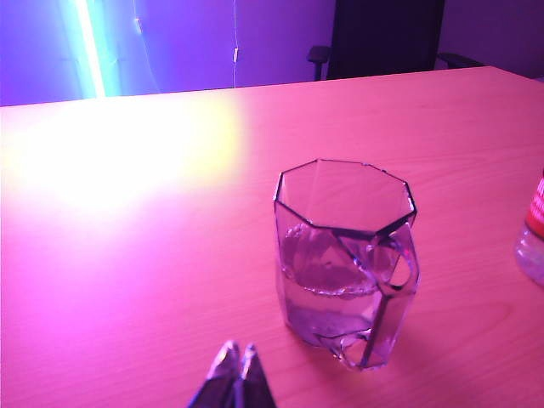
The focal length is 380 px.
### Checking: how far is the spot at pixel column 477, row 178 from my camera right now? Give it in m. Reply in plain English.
The spot at pixel column 477, row 178 has a depth from the camera of 0.452 m.

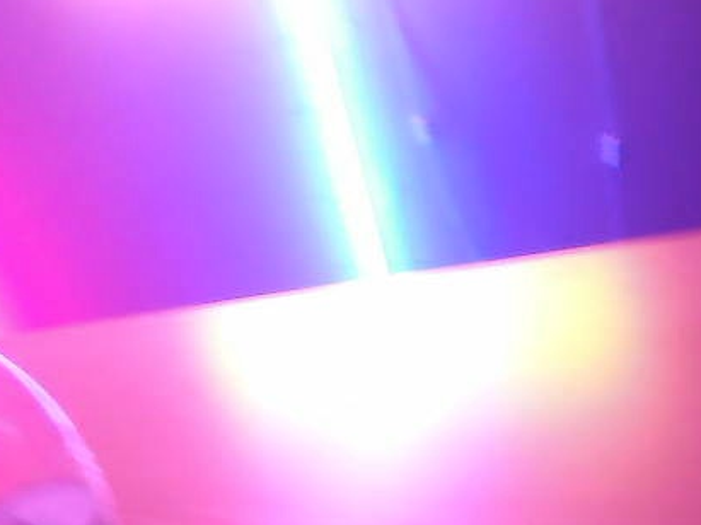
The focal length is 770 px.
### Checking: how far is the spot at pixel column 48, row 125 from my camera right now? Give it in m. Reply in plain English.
The spot at pixel column 48, row 125 has a depth from the camera of 2.064 m.

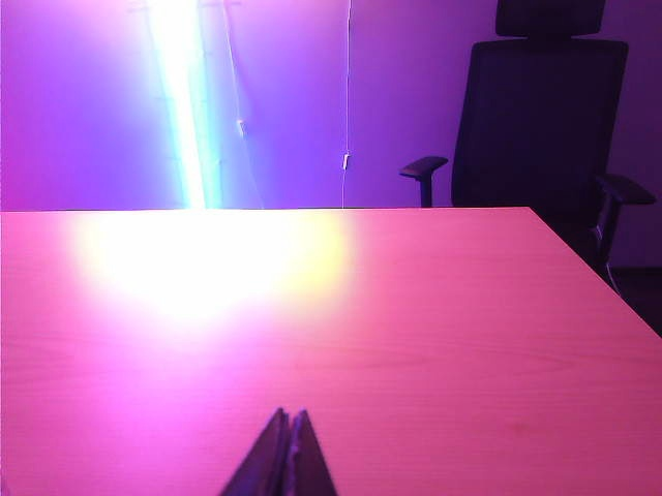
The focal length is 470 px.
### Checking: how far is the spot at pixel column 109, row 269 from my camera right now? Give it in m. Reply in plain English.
The spot at pixel column 109, row 269 has a depth from the camera of 0.555 m.

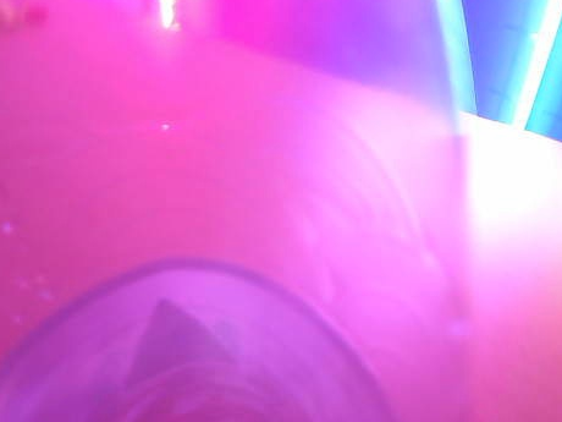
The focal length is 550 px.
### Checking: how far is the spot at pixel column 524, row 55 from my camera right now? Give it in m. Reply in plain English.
The spot at pixel column 524, row 55 has a depth from the camera of 1.579 m.

